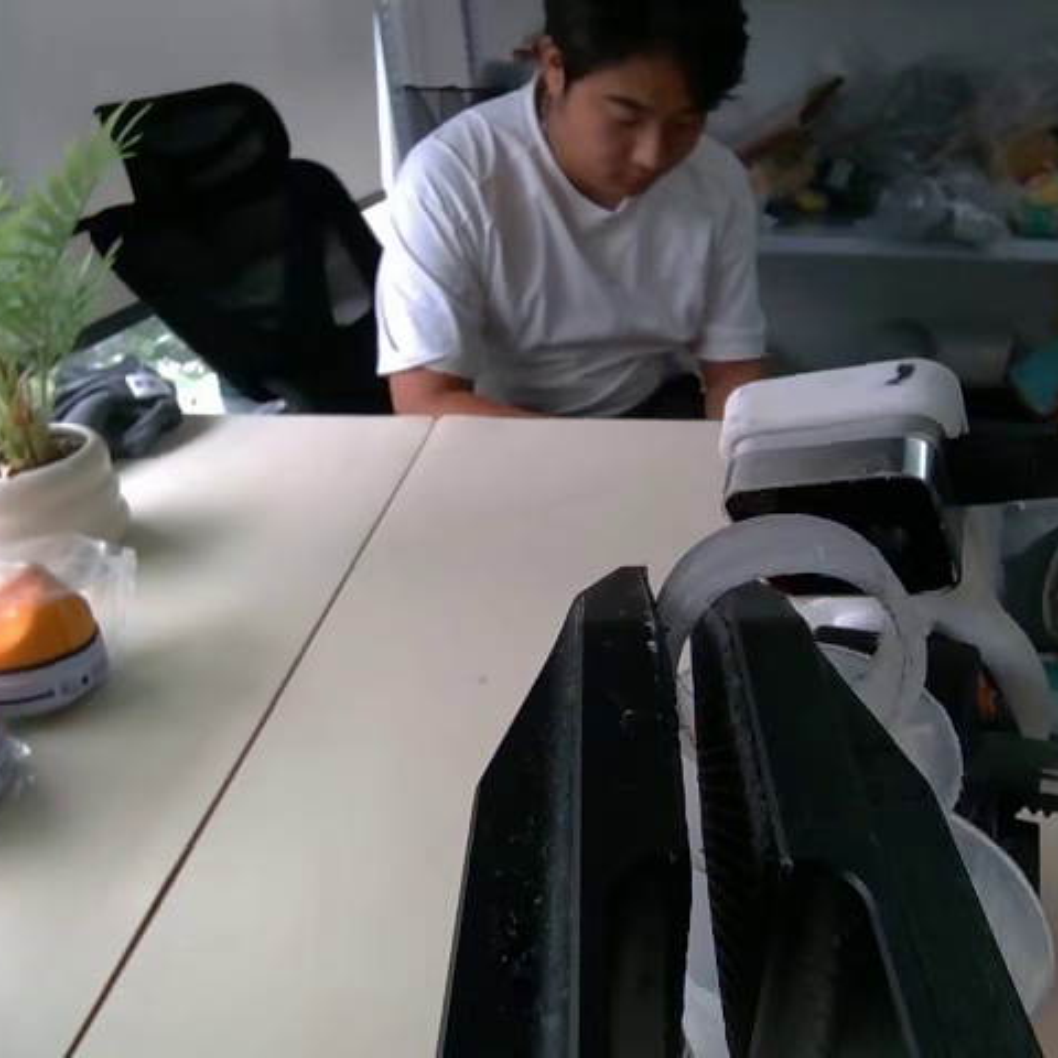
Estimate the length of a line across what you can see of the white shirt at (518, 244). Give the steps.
Actual size ≈ 46.6 cm
Endpoints: (390, 212), (756, 303)
Size in pixels = √((756 − 390)² + (303 − 212)²) = 377 px
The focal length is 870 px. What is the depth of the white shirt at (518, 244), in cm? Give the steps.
Depth = focal length × actual size ÷ size in pixels = 870 × 46.6 ÷ 377 = 107.5 cm
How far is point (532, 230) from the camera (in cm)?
96.3
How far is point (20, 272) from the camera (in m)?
0.454
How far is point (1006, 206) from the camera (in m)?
1.459
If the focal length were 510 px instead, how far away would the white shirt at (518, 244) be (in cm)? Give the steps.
Depth = focal length × actual size ÷ size in pixels = 510 × 46.6 ÷ 377 = 63.0 cm
